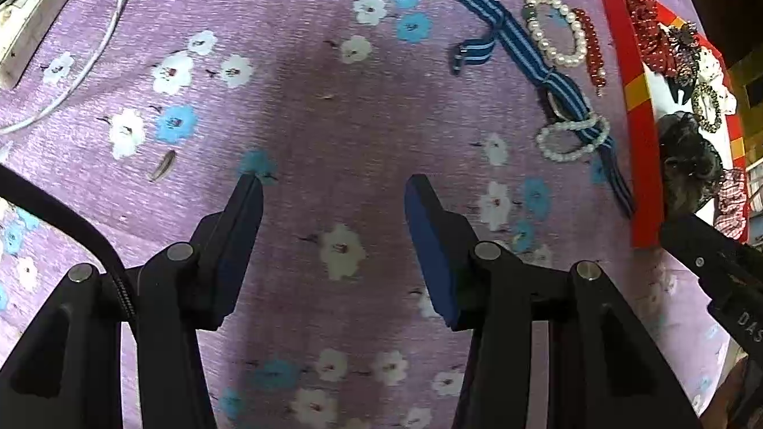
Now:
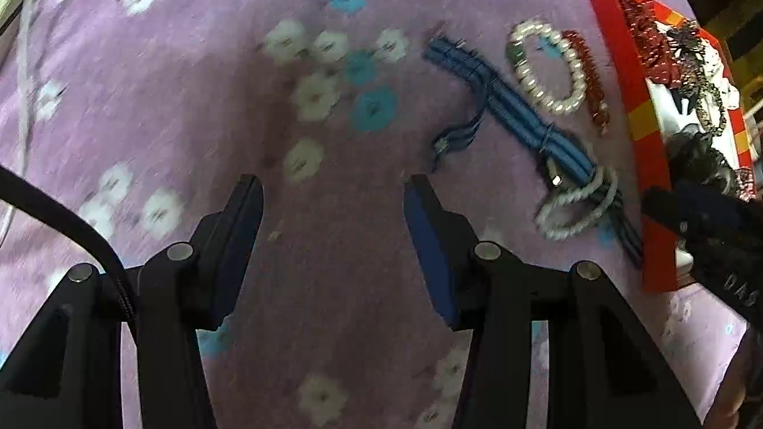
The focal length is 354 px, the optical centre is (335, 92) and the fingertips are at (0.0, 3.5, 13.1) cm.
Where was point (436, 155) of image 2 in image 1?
[457, 66]
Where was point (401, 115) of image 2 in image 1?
[433, 34]
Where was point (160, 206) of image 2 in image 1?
[234, 67]
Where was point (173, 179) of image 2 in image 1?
[251, 45]
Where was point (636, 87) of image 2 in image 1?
[633, 64]
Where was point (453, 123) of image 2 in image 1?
[473, 39]
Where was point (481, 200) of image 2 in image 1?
[490, 113]
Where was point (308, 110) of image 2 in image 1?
[363, 16]
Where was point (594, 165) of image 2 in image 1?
[589, 110]
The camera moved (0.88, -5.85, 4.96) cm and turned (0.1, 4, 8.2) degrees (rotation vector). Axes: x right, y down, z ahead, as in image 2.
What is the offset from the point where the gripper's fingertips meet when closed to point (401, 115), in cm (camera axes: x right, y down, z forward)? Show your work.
In image 1: (433, 34)
Lens distortion: small
With the camera's turn undone = (433, 34) rotated by (-0.1, -4, -8.2) degrees = (398, 24)
Shift in y = 24 - 115 = -91 px
Pixels from centre = 24 - 92 = -68 px
Depth = (focal length × move down - pixels from centre × move ahead) / shift = (354 × (-5.85) - (-68) × 4.96) / (-91) = (-2070.9 - (-337.28)) / (-91) = -1733.62 / (-91) = 19.1 cm
Right of the camera = (x - centre x) × depth / focal length = (401 - 335) × 19.1 / 354 = 3.6 cm
Down from the camera = (y - centre y) × depth / focal length = (115 - 92) × 19.1 / 354 = 1.2 cm
From the fingertips = (right, down, depth) - fingertips = (3.6, 1.2, 19.1) - (0.0, 3.5, 13.1) = (3.6, -2.3, 6.0) cm
If I closed now, would that point be between the fingertips? no
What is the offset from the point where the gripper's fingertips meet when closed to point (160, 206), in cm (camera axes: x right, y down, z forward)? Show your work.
In image 1: (234, 67)
Lens distortion: too large to triangulate
Depth by eye ≈ 14.4 cm
Right of the camera ≈ -8.1 cm
Down from the camera ≈ 5.3 cm
From the fingertips = (right, down, depth) - fingertips = (-8.1, 5.3, 14.4) - (0.0, 3.5, 13.1) = (-8.1, 1.8, 1.3) cm
If I closed now, would that point be between the fingertips? no
